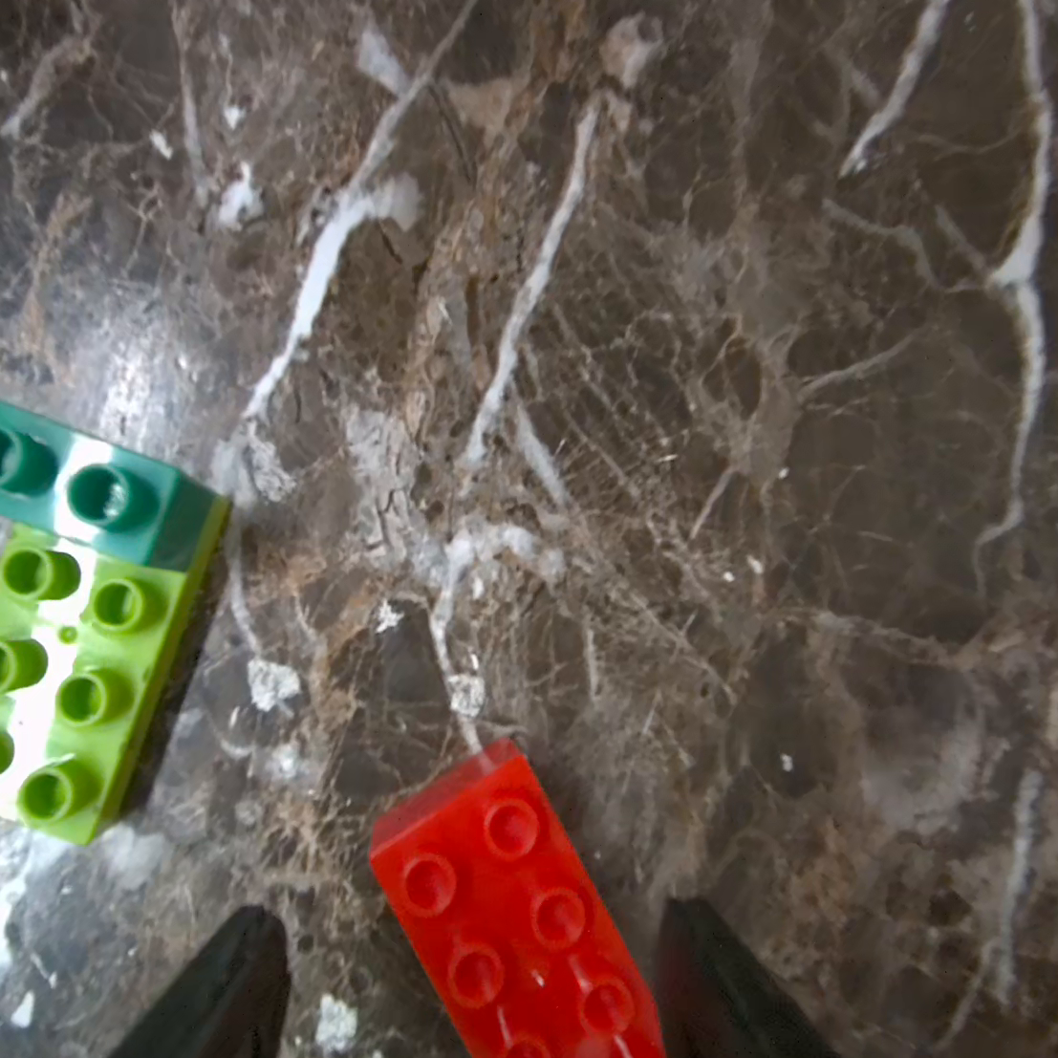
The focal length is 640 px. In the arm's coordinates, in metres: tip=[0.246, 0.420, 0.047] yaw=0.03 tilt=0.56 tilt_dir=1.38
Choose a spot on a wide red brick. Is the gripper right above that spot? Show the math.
Wide red brick: at (523, 952)
Spot straight below the gripper: (465, 899)
Gap right in the picture ≈ 0.010 m
Gap up in the picture ≈ -0.008 m
Picture right, in the arm's axes = (cos(yaw), sin(yaw)) = (cos(0.03), sin(0.03)) = (1.000, 0.030)
Picture up, in the arm's axes = (-sin(yaw), cos(yaw)) = (-0.030, 1.000)
Move = gap right × picture right + gap up × picture up = 0.010 × (1.000, 0.030) + (-0.008) × (-0.030, 1.000) = (0.010, -0.008) m
New position = tip + move = (0.246, 0.420) + (0.010, -0.008) = (0.256, 0.412) m
Length of the move = √(0.010² + (-0.008)²) = 0.013 m
Lined up (within 0.02 m)? 0.013 < 0.02, so yes
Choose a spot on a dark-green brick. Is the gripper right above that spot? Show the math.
Dark-green brick: at (72, 485)
Spot straight below the gripper: (465, 899)
Gap right in the picture ≈ -0.062 m
Gap up in the picture ≈ 0.062 m
Picture right, in the arm's axes = (cos(yaw), sin(yaw)) = (cos(0.03), sin(0.03)) = (1.000, 0.030)
Picture up, in the arm's axes = (-sin(yaw), cos(yaw)) = (-0.030, 1.000)
Move = gap right × picture right + gap up × picture up = -0.062 × (1.000, 0.030) + 0.062 × (-0.030, 1.000) = (-0.064, 0.060) m
New position = tip + move = (0.246, 0.420) + (-0.064, 0.060) = (0.182, 0.480) m
Length of the move = √((-0.064)² + 0.060²) = 0.088 m
Lined up (within 0.02 m)? 0.088 ≥ 0.02, so no
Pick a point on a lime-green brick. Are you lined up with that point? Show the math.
Lime-green brick: at (53, 684)
Spot straight below the gripper: (465, 899)
Gap right in the picture ≈ -0.074 m
Gap up in the picture ≈ 0.032 m
Picture right, in the arm's axes = (cos(yaw), sin(yaw)) = (cos(0.03), sin(0.03)) = (1.000, 0.030)
Picture up, in the arm's axes = (-sin(yaw), cos(yaw)) = (-0.030, 1.000)
Move = gap right × picture right + gap up × picture up = -0.074 × (1.000, 0.030) + 0.032 × (-0.030, 1.000) = (-0.075, 0.030) m
New position = tip + move = (0.246, 0.420) + (-0.075, 0.030) = (0.171, 0.450) m
Length of the move = √((-0.075)² + 0.030²) = 0.081 m
Lined up (within 0.02 m)? 0.081 ≥ 0.02, so no
